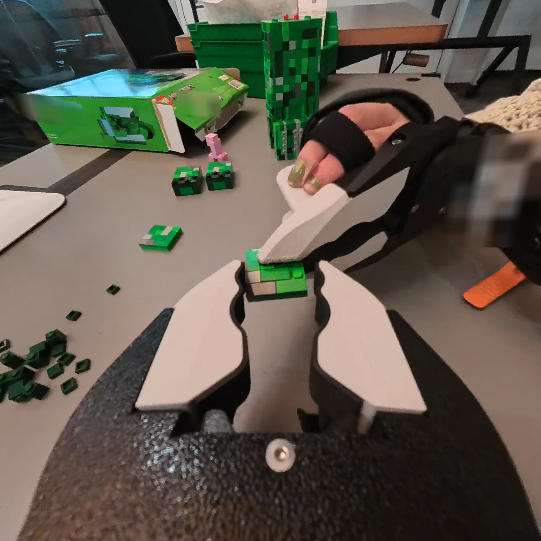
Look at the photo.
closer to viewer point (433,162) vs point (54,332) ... point (433,162)
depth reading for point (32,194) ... 0.36 m
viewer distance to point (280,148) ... 0.37 m
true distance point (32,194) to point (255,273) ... 0.40 m
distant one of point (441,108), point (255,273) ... point (441,108)
